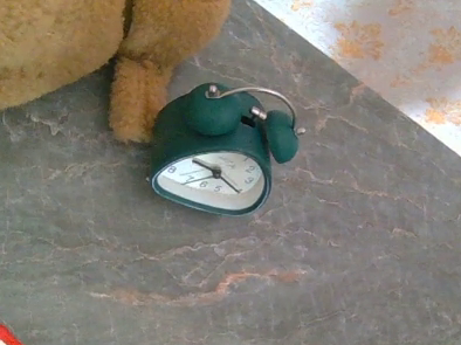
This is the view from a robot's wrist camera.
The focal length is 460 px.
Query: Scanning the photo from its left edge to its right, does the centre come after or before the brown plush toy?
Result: after
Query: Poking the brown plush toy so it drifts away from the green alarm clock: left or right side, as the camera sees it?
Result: right
